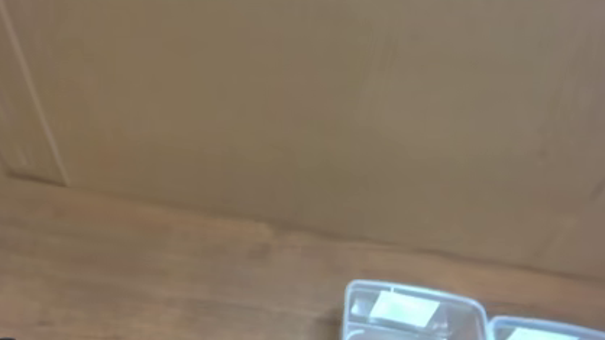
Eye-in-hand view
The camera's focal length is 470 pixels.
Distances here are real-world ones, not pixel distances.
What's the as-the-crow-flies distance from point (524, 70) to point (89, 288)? 0.661 m
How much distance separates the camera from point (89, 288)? 0.683 m
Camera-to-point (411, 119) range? 0.638 m
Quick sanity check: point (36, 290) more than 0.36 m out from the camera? yes
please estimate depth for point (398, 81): 0.601 m
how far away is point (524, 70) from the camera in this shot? 0.572 m
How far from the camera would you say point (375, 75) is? 0.597 m
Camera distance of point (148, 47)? 0.602 m
